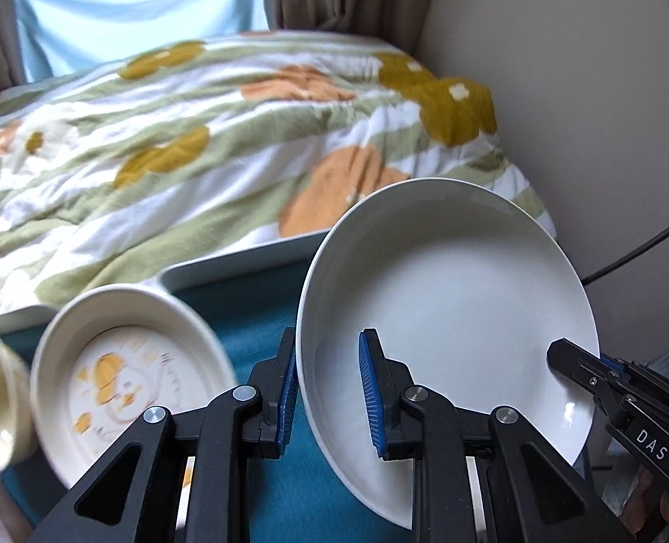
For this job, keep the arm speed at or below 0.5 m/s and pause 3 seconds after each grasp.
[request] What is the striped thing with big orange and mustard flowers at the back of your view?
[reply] It looks like a flowered bed cover or quilt.
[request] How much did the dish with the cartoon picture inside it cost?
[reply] I can't tell that from the photo.
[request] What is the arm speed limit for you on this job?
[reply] 0.5 m/s
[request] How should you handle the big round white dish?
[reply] Grip the rim gently and keep it steady.
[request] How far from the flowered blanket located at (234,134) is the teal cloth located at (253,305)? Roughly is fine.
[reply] 15 inches
